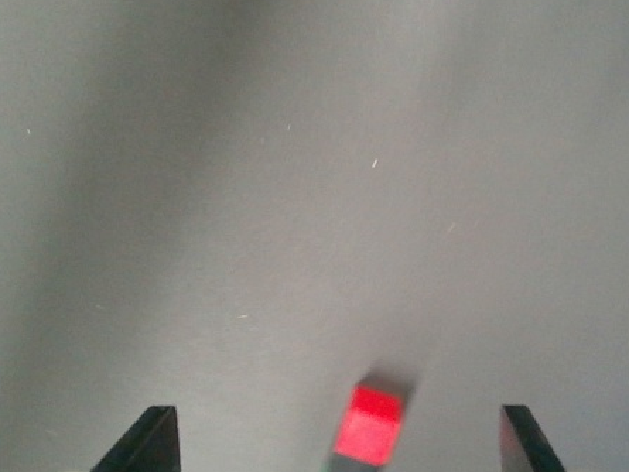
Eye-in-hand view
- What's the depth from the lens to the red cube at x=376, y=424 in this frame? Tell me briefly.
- Somewhere near 14.8 inches.
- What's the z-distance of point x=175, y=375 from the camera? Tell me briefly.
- 16.7 inches from the camera.
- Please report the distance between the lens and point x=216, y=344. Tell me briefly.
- That's 16.4 inches.
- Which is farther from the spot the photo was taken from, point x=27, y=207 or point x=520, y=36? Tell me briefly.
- Farther: point x=27, y=207
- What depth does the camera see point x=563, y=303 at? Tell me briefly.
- Approximately 14.9 inches.
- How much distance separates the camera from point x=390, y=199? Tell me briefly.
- The depth is 15.0 inches.
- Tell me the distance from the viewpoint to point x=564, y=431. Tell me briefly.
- About 15.5 inches.
